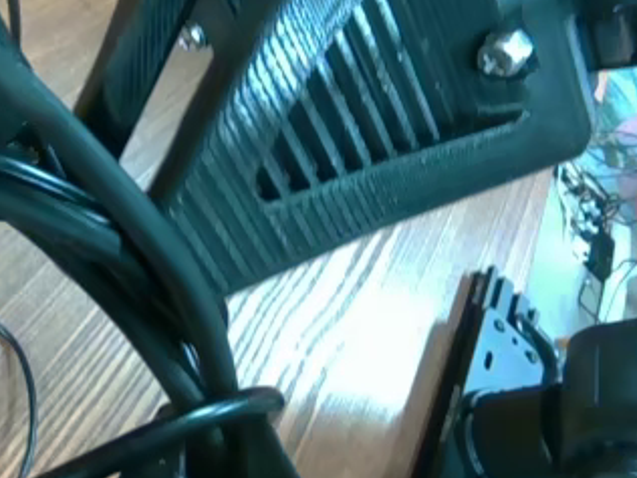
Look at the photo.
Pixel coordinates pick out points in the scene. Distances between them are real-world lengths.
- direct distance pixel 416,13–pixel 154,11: 4.6 cm
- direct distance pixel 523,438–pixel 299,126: 37.3 cm
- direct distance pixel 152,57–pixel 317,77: 3.5 cm
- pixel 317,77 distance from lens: 8.7 cm
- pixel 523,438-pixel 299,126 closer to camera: Pixel 299,126
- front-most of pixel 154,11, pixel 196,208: Pixel 196,208
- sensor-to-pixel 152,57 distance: 10.7 cm
